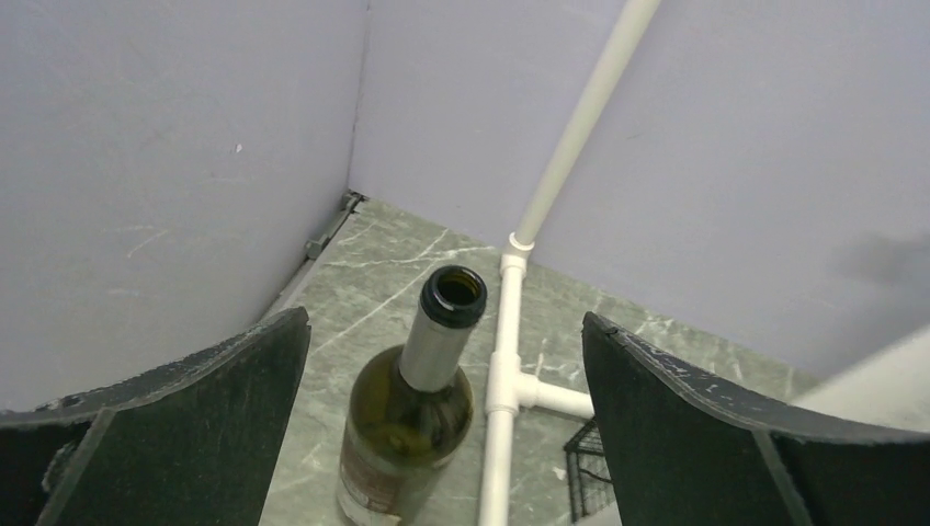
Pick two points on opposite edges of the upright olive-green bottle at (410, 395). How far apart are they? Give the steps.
Actual span ≈ 7.0 cm
Endpoints: (353, 384), (472, 408)
Span in pixels = √((472 - 353)² + (408 - 384)²) = 121 px
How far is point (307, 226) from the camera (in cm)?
57.0
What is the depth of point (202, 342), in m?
0.41
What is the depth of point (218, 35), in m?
0.28
